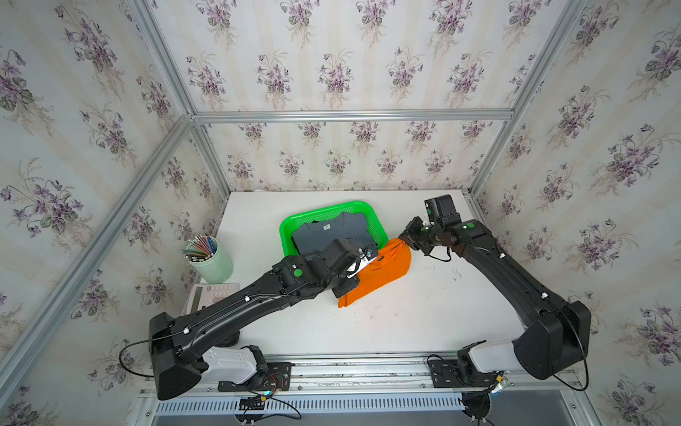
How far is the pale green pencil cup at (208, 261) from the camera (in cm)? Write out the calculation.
Physical span ≈ 9.9 cm
Edge pixels: (195, 269), (222, 253)
Apparent span = sqrt((222 - 195)^2 + (269 - 253)^2) = 31 px
Focal length ≈ 260 px
Depth = focal length * physical span / apparent span = 260 * 9.9 / 31 = 83.0 cm
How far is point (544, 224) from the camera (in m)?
0.874
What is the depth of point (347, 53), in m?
0.840
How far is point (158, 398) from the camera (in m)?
0.402
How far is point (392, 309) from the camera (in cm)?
88.8
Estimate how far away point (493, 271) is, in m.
0.506
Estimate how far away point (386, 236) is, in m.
0.952
